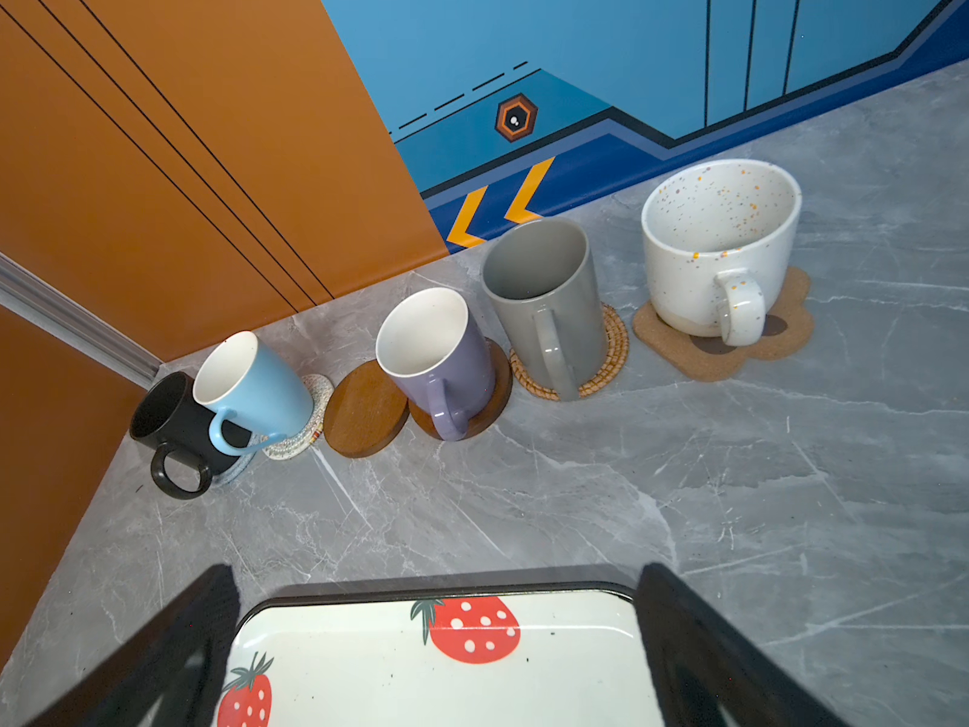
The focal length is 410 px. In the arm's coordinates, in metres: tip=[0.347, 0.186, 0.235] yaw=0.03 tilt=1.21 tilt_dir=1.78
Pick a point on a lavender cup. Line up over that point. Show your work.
Lavender cup: at (433, 337)
Spot straight below the gripper: (597, 665)
Offset right in the image ≈ -0.079 m
Offset up in the image ≈ 0.231 m
Image right, in the arm's axes = (cos(yaw), sin(yaw)) = (cos(0.03), sin(0.03)) = (1.000, 0.030)
Image up, in the arm's axes = (-sin(yaw), cos(yaw)) = (-0.030, 1.000)
Move = offset right * image right + offset up * image up = -0.079 * (1.000, 0.030) + 0.231 * (-0.030, 1.000) = (-0.086, 0.229) m
New position = tip + move = (0.347, 0.186) + (-0.086, 0.229) = (0.261, 0.415) m
Length of the move = sqrt((-0.086)^2 + 0.229^2) = 0.245 m
Lined up before the move (within 0.02 m)? 0.245 >= 0.02, so no
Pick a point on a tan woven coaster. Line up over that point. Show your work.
Tan woven coaster: at (615, 329)
Spot straight below the gripper: (597, 665)
Offset right in the image ≈ 0.074 m
Offset up in the image ≈ 0.229 m
Image right, in the arm's axes = (cos(yaw), sin(yaw)) = (cos(0.03), sin(0.03)) = (1.000, 0.030)
Image up, in the arm's axes = (-sin(yaw), cos(yaw)) = (-0.030, 1.000)
Move = offset right * image right + offset up * image up = 0.074 * (1.000, 0.030) + 0.229 * (-0.030, 1.000) = (0.067, 0.231) m
New position = tip + move = (0.347, 0.186) + (0.067, 0.231) = (0.414, 0.417) m
Length of the move = sqrt(0.067^2 + 0.231^2) = 0.241 m
Lined up before the move (within 0.02 m)? 0.241 >= 0.02, so no
